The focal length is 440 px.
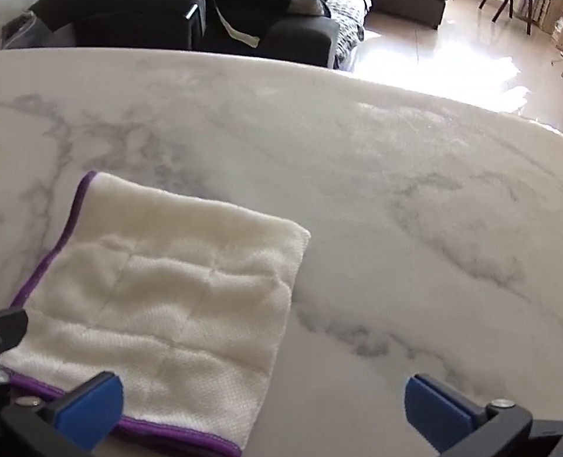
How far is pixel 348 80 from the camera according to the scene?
0.432 m

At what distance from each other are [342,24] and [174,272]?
64.86 inches

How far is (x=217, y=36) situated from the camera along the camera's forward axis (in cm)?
106.3

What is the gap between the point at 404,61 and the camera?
236.7 cm

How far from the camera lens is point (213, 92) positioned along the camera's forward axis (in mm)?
397

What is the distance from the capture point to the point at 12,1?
2.906 feet

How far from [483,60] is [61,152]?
2.980 metres

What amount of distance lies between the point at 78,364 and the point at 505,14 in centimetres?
476.2

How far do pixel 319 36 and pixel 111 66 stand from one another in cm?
78.5

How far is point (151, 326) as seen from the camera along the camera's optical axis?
20.8 centimetres

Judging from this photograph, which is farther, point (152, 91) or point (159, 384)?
point (152, 91)

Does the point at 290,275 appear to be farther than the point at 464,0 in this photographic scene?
No

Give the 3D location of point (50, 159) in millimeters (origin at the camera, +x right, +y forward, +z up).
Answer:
(-186, 318, 60)

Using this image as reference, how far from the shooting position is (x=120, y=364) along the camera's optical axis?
192mm

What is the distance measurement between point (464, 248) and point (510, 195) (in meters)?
0.091

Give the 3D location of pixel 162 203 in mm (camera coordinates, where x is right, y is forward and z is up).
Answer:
(-70, 252, 15)

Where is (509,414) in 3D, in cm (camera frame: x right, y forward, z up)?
(5.0, 7.9, -3.9)

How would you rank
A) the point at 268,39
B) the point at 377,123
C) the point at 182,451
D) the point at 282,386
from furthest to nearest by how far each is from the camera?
the point at 268,39 → the point at 377,123 → the point at 282,386 → the point at 182,451

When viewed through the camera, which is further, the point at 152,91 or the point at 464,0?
the point at 464,0

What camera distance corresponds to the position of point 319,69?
1.464 feet

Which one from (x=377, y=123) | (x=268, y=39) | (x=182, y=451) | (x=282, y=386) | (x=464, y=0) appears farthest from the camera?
(x=464, y=0)

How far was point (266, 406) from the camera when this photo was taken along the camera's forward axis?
0.195m

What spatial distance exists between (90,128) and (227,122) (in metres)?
0.121
